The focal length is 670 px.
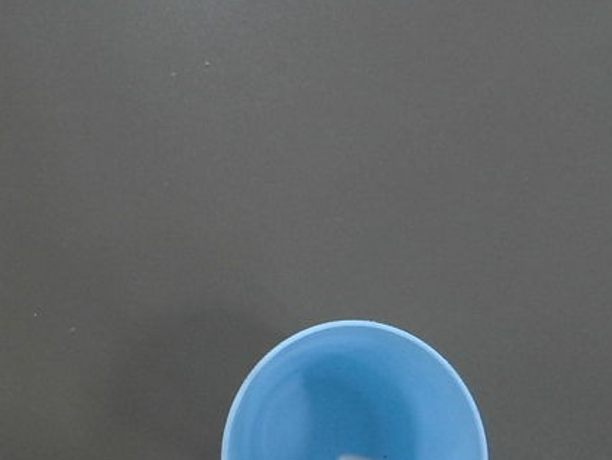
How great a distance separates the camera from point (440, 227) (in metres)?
0.295

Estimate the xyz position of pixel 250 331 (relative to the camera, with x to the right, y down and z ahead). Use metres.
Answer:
(-0.023, 0.042, 0.275)

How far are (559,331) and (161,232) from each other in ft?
0.579

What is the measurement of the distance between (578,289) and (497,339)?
45 mm

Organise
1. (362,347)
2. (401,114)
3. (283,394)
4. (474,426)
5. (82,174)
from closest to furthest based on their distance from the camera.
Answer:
(474,426)
(362,347)
(283,394)
(82,174)
(401,114)

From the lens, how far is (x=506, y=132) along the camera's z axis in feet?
1.014

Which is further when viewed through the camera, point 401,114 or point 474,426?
point 401,114

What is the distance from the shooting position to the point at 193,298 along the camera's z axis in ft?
0.903

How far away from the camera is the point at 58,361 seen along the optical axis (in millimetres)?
263

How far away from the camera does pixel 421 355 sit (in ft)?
0.674

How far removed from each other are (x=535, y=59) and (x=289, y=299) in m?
0.166

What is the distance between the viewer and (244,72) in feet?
0.989

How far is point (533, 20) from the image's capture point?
0.325m

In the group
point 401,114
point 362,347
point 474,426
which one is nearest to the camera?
point 474,426

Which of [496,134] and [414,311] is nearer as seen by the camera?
[414,311]

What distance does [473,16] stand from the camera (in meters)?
0.322

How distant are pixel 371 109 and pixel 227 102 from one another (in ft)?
0.212

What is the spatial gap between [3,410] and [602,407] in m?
0.245

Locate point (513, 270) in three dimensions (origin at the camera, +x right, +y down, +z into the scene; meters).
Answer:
(0.091, 0.018, 0.294)

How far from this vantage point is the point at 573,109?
31.6 centimetres

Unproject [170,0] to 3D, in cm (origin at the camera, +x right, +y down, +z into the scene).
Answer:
(-6.2, -10.4, 30.6)

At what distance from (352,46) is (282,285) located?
0.382 feet

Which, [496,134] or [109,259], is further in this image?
[496,134]
